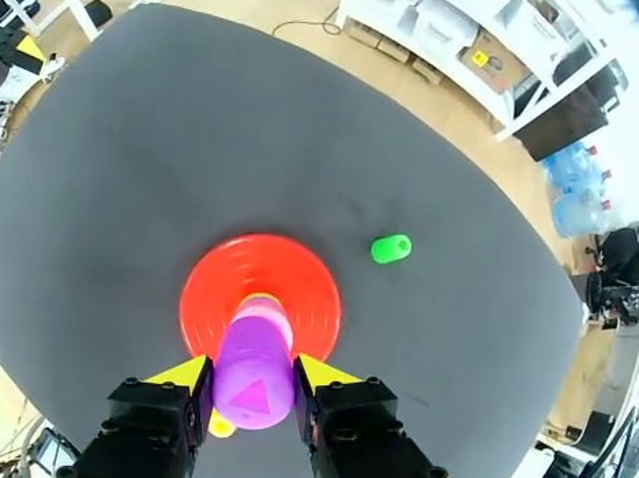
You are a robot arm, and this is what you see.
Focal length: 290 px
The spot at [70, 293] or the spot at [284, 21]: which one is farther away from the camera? the spot at [284, 21]
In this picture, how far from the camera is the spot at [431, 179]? approx. 37.3 centimeters
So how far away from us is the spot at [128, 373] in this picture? approx. 25.2 centimeters
